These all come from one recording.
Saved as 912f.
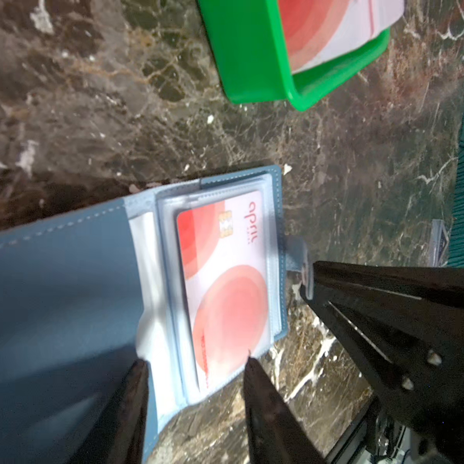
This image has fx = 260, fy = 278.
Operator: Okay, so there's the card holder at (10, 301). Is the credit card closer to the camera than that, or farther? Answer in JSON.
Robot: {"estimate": "farther"}
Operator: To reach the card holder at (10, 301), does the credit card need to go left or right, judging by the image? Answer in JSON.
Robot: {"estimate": "left"}
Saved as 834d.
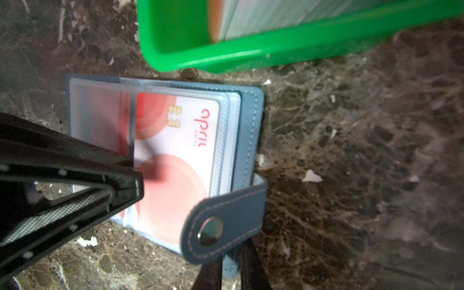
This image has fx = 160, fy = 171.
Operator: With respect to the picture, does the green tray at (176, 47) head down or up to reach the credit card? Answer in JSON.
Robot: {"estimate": "down"}
